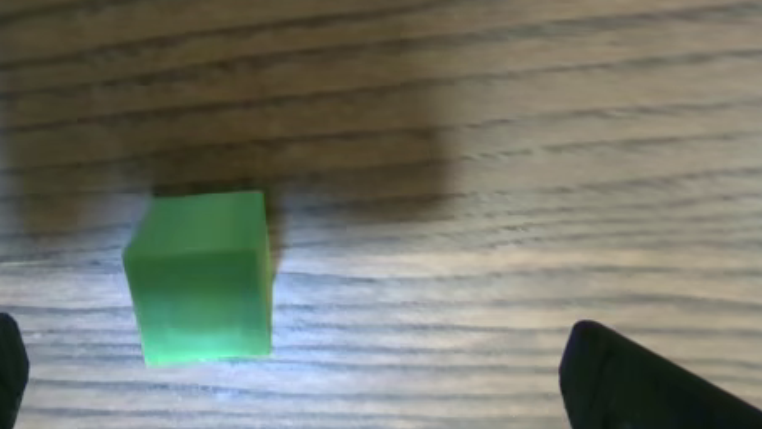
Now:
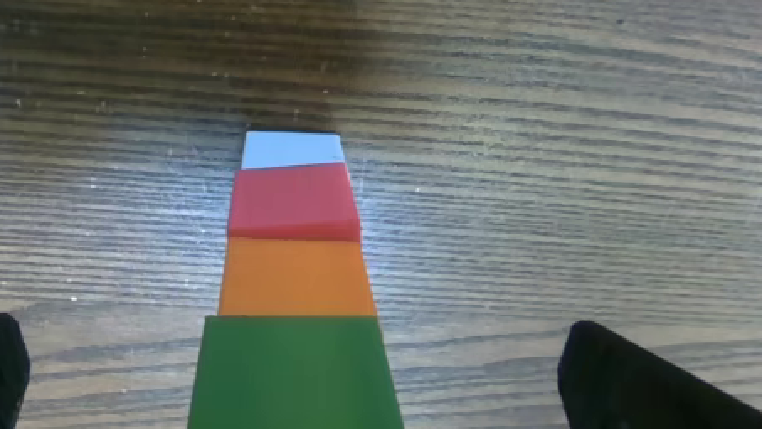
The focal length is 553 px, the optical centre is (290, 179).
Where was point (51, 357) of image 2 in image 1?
out of view
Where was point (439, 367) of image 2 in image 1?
out of view
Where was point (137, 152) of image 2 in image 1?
out of view
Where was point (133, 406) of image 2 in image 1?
out of view
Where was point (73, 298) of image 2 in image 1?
out of view
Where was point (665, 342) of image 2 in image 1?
out of view
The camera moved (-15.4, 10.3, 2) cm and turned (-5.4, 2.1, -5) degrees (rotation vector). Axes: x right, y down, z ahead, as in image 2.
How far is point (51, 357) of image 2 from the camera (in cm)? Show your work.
In image 1: out of view, so can't triangulate
Depth: about 18.4 cm
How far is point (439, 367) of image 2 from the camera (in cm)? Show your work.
In image 1: out of view, so can't triangulate
Depth: about 19.0 cm
